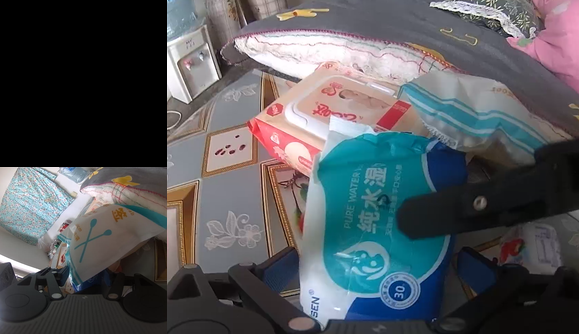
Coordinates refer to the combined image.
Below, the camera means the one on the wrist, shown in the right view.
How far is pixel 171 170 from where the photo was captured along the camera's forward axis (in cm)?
22.8

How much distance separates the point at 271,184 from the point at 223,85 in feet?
4.12

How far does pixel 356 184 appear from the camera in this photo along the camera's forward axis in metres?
0.13

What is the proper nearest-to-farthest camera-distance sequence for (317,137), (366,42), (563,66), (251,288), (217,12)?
(251,288) < (317,137) < (366,42) < (563,66) < (217,12)

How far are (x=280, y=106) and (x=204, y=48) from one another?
49.54 inches

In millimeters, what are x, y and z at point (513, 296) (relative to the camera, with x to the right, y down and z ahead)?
(47, 43, 68)

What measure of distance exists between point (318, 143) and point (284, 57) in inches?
6.74

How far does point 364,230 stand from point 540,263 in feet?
0.38

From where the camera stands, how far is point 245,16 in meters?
1.19

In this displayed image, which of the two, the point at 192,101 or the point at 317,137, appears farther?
the point at 192,101

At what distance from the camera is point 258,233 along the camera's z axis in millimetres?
191

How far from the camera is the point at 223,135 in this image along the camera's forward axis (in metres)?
0.26

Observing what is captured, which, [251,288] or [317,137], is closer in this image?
[251,288]

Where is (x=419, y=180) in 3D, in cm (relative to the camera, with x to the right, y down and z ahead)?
(2.3, 0.7, 12.7)

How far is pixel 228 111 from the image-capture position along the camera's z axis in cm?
28.7

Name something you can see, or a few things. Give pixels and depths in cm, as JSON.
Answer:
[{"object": "grey quilt", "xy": [393, 22], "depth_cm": 34.1}, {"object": "red-and-cream wipe pack", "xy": [321, 118], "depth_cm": 19.8}, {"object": "patterned floor", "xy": [215, 190], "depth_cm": 21.5}]

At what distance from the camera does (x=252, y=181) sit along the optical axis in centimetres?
22.2

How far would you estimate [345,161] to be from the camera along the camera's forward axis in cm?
13.1
